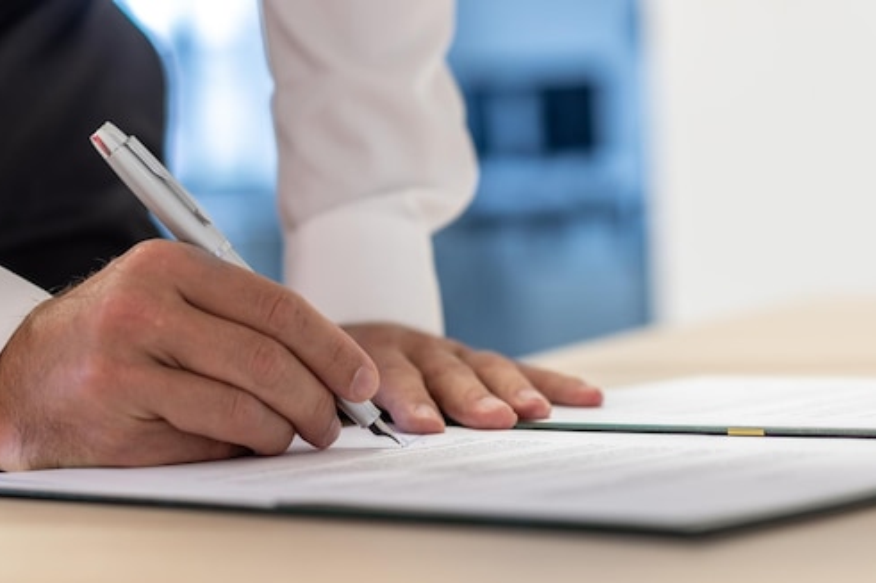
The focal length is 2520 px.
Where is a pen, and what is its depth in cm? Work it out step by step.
Location: (191, 225)
Endpoints: (102, 125), (398, 443)
Size in pixels = √((398 − 102)² + (443 − 125)²) = 434 px
Physical size ≈ 13.4 cm
Depth = focal length × physical size / size in pixels = 2520 × 13.4 / 434 = 77.8 cm
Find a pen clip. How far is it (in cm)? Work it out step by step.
Location: (166, 179)
Endpoints: (127, 138), (211, 225)
Size in pixels = √((211 − 127)² + (225 − 138)²) = 121 px
Physical size ≈ 3.7 cm
Depth = focal length × physical size / size in pixels = 2520 × 3.7 / 121 = 77.1 cm
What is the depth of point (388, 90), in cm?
120.4
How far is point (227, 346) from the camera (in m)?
0.774
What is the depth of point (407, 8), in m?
1.212
